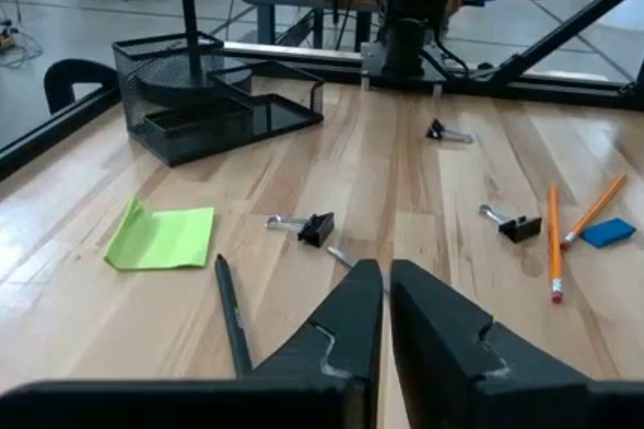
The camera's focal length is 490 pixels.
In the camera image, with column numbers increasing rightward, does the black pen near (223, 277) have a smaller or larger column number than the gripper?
smaller
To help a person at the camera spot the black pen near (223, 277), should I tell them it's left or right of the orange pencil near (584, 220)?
left
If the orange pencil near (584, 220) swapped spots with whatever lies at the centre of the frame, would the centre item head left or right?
right
